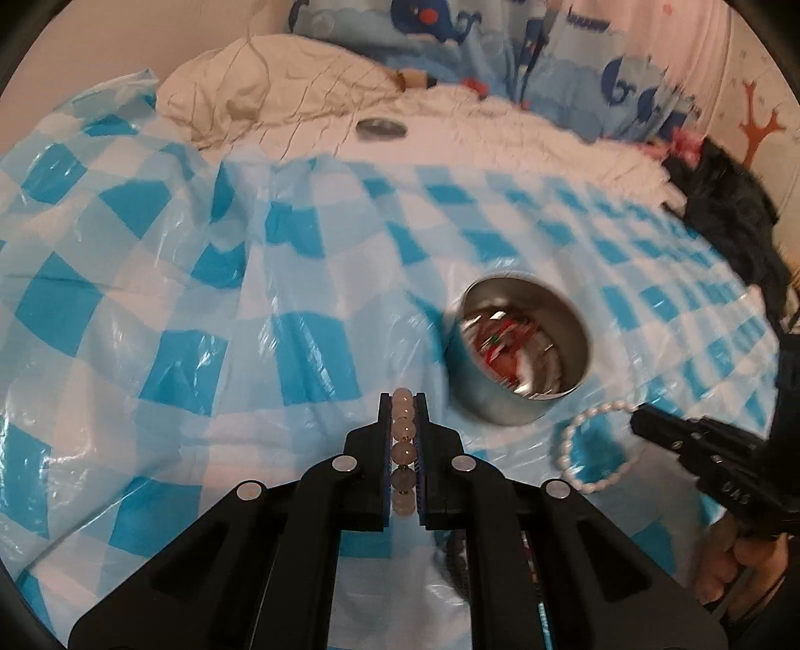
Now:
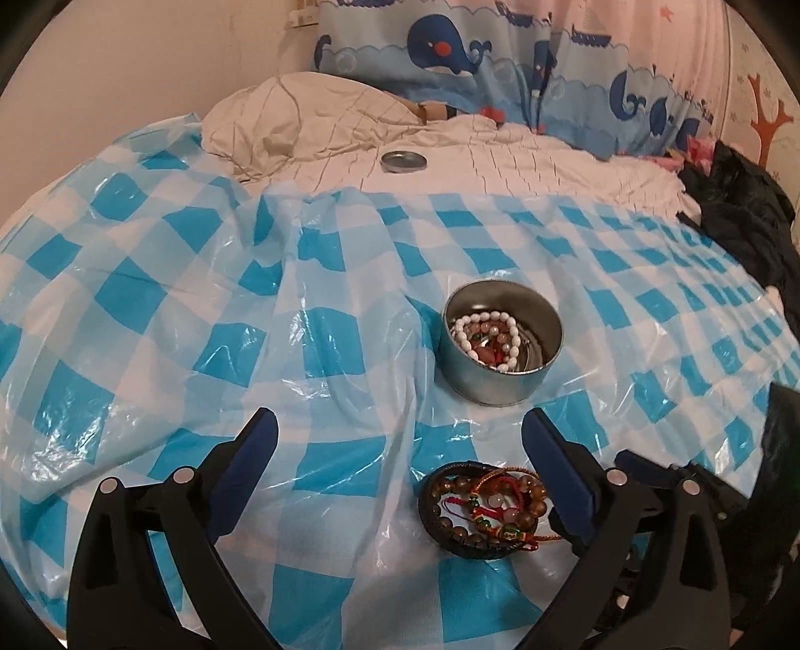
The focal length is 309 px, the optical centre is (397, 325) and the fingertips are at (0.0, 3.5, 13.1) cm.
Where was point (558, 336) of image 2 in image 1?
[584, 348]
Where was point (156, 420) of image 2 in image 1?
[104, 474]
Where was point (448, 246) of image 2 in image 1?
[444, 227]
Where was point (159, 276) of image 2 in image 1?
[92, 273]
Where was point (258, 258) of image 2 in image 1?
[216, 240]
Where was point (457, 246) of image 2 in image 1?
[454, 228]
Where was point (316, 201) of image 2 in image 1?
[287, 169]
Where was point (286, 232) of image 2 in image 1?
[250, 206]
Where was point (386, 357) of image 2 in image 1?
[388, 375]
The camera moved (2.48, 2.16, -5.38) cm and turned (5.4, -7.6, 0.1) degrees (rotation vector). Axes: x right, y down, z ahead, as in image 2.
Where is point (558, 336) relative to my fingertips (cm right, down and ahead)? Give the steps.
Same point in image 1: (584, 348)
Lens distortion: too large to triangulate
Depth by eye ~ 21.4 cm
Right of the camera ~ 12.3 cm
Down from the camera ~ 0.8 cm
Offset = (right, down, depth) - fingertips = (12.3, 0.8, 21.4) - (0.0, 3.5, 13.1) = (12.3, -2.7, 8.3) cm
If I closed now, would that point be between the fingertips? no
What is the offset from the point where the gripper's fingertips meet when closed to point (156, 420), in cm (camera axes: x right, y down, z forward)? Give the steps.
Same point in image 1: (104, 474)
Lens distortion: too large to triangulate
Depth by eye ~ 15.9 cm
Right of the camera ~ -16.8 cm
Down from the camera ~ 6.6 cm
Offset = (right, down, depth) - fingertips = (-16.8, 6.6, 15.9) - (0.0, 3.5, 13.1) = (-16.8, 3.1, 2.8) cm
If I closed now, would that point be between the fingertips? no
